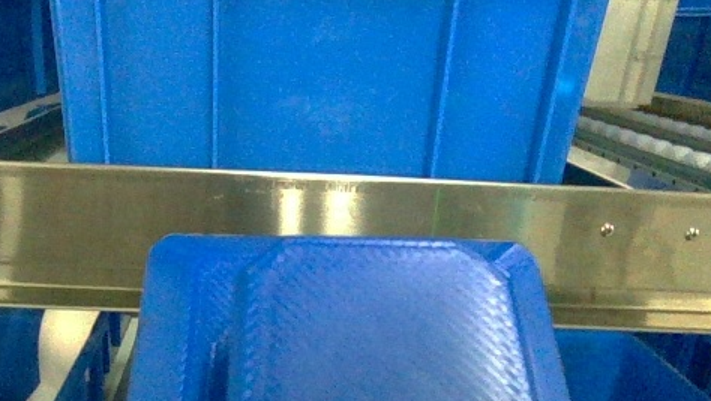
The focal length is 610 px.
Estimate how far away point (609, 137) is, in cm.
80.7
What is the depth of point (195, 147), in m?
0.37
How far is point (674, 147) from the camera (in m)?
0.70
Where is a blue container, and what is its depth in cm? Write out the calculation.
Pixel: (248, 33)
Edges: (55, 24), (593, 46)
Size in pixels = √((593 − 55)² + (46 − 24)²) = 538 px
Actual size ≈ 31.1 cm
Depth = focal length × actual size ÷ size in pixels = 610 × 31.1 ÷ 538 = 35.3 cm
